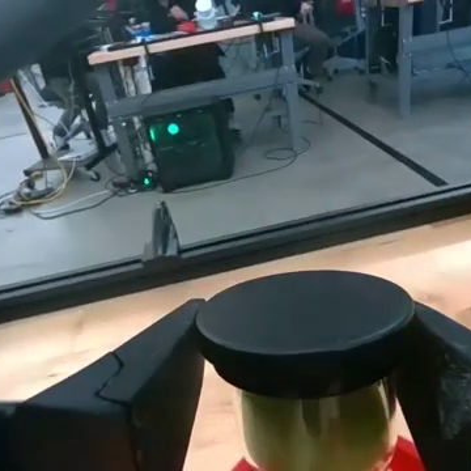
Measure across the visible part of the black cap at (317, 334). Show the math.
True span ≈ 3.9 cm
Endpoints: (199, 334), (399, 334)
Span in pixels = 399 - 199 = 200 px
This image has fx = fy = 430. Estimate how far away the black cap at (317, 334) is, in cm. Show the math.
Depth = focal length * true span / span in pixels = 430 * 3.9 / 200 = 8.4 cm
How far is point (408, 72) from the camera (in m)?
3.202
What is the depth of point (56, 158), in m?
3.482
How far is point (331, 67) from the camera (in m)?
4.455
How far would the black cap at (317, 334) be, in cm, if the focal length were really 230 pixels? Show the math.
Depth = focal length * true span / span in pixels = 230 * 3.9 / 200 = 4.5 cm
